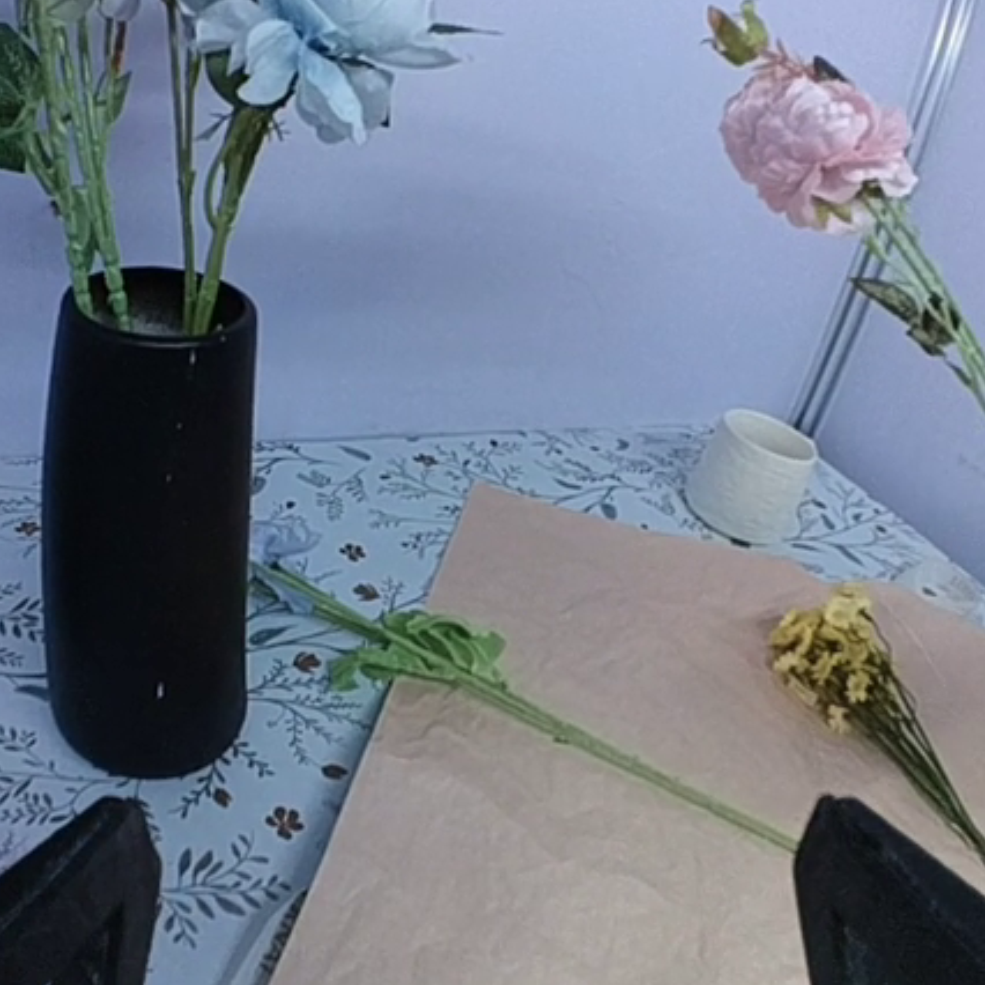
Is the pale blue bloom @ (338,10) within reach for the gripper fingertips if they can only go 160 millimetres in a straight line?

No

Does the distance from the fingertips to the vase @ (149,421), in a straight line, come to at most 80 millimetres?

No

